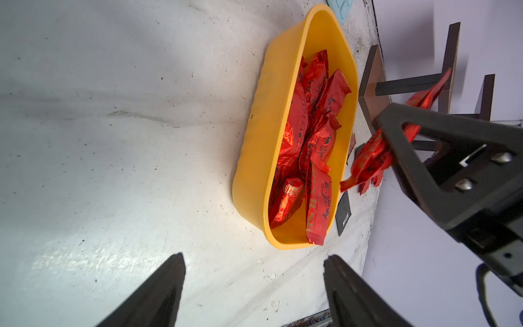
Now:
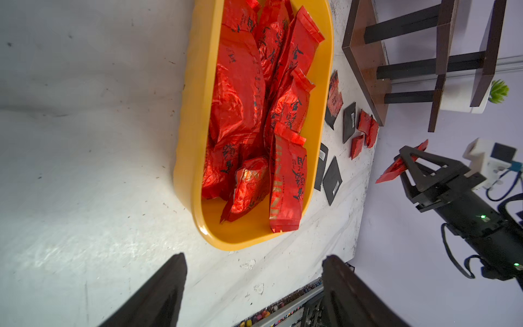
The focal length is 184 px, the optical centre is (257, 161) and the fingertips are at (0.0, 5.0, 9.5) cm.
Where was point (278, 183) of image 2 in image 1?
[313, 200]
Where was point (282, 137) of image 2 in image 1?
[315, 163]
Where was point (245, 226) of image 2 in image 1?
[284, 233]
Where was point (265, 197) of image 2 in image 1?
[297, 212]
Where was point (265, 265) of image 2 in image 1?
[282, 282]
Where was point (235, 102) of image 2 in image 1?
[288, 132]
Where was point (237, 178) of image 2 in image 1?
[284, 191]
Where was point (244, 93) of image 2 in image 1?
[295, 126]
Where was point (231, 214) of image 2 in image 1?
[273, 221]
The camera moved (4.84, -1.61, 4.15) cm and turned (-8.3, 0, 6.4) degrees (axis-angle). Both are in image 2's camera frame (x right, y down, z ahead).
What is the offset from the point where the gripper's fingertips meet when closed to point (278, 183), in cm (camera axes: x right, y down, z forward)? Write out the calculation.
Match in image 1: (313, 200)
Lens distortion: small
With the camera's turn undone = (313, 200) rotated by (8.3, 0, -6.4) degrees = (314, 167)
Parallax in x = 314 - 278 = 36 px
Pixels from centre = 314 - 257 = 57 px
Depth = (focal length * move right - pixels from centre * move ahead) / parallax = (184 * 4.84 - 57 * 4.15) / 36 = (890.56 - 236.55) / 36 = 654.01 / 36 = 18.2 cm
Right of the camera: about 2.1 cm
Down from the camera: about 2.0 cm
From the fingertips = (right, down, depth) - fingertips = (2.1, 2.0, 18.2) - (0.0, 5.0, 9.5) = (2.1, -3.0, 8.7) cm
Would closing now pinch that exact spot? no
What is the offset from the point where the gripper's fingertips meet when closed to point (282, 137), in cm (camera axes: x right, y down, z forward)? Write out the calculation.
Match in image 1: (315, 163)
Lens distortion: small
With the camera's turn undone = (315, 163) rotated by (8.3, 0, -6.4) degrees = (314, 130)
Parallax in x = 314 - 282 = 32 px
Pixels from centre = 314 - 257 = 57 px
Depth = (focal length * move right - pixels from centre * move ahead) / parallax = (184 * 4.84 - 57 * 4.15) / 32 = (890.56 - 236.55) / 32 = 654.01 / 32 = 20.4 cm
Right of the camera: about 2.8 cm
Down from the camera: about -2.5 cm
From the fingertips = (right, down, depth) - fingertips = (2.8, -2.5, 20.4) - (0.0, 5.0, 9.5) = (2.8, -7.5, 10.9) cm
Would closing now pinch that exact spot? no
